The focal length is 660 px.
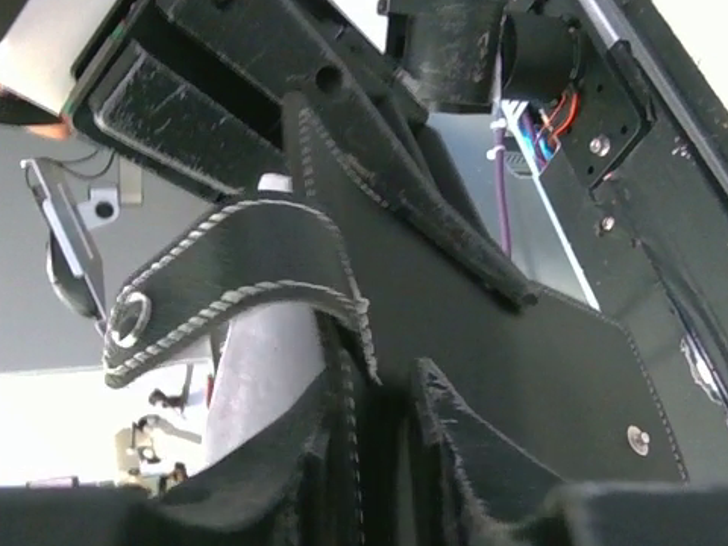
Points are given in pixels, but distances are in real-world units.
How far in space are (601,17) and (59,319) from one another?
2.220m

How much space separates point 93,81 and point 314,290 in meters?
0.089

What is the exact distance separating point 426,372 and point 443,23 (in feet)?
1.112

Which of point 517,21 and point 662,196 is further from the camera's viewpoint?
point 517,21

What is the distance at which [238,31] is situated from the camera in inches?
6.36

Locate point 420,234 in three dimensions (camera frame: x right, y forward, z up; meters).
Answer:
(0.015, 0.174, 0.010)

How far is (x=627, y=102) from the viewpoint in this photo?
1.418ft

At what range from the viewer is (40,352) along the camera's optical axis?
2.243 m

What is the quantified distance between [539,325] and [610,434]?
0.113 ft

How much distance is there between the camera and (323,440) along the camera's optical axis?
0.094 metres

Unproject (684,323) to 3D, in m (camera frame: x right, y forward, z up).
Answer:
(0.200, 0.400, -0.032)

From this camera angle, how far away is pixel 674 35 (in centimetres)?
40.7

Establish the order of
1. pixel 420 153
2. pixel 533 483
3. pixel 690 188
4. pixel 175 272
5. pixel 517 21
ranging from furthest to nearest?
pixel 517 21 > pixel 690 188 > pixel 420 153 > pixel 175 272 > pixel 533 483

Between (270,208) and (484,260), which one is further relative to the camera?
(484,260)

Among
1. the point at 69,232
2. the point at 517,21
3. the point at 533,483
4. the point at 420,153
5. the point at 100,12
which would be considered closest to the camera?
the point at 533,483

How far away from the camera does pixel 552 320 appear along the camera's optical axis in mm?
187

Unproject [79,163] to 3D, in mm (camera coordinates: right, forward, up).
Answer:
(-360, 841, 139)

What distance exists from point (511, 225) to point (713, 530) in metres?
0.552

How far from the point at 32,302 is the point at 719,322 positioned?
2.340 m

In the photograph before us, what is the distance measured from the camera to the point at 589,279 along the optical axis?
1.572 ft

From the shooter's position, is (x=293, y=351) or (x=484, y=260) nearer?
(x=293, y=351)

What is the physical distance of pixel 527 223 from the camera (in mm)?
547

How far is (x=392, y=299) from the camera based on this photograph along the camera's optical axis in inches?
5.88
